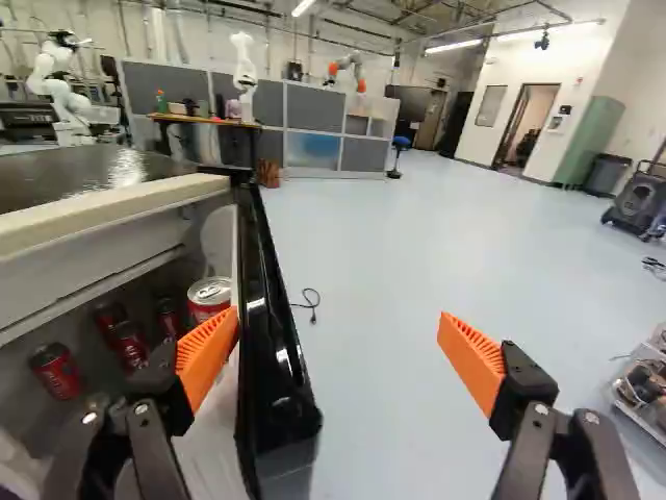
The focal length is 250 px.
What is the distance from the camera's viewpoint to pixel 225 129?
2.957 meters

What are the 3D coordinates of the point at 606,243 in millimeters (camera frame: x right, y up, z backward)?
(3035, 227, -2808)

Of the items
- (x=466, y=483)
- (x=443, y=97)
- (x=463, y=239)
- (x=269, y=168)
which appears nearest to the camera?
(x=466, y=483)

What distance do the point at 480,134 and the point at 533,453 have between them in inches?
326.09

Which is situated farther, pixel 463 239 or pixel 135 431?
pixel 463 239

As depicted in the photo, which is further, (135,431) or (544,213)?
(544,213)

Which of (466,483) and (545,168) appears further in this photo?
(545,168)

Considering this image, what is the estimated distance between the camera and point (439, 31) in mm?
6982

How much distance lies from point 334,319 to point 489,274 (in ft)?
4.281

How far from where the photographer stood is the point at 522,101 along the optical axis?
18.340 ft

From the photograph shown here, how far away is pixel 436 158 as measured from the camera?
7.456 m

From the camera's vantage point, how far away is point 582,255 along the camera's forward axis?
238.1cm

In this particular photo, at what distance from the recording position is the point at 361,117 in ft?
11.812

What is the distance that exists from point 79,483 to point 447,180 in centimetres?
546.2

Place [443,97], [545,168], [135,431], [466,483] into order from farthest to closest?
[443,97], [545,168], [466,483], [135,431]

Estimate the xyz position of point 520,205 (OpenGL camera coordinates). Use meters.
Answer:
(2.729, 0.880, -3.811)

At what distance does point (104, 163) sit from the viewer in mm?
421

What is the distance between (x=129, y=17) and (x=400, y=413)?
8409 millimetres

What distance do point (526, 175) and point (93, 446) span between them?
7344 mm

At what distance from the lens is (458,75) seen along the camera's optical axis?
7.885m

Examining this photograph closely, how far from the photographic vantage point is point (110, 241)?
37.4 cm

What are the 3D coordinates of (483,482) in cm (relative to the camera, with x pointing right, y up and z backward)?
(42.0, -66.6, -73.5)

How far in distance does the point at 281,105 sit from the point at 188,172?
332.1cm
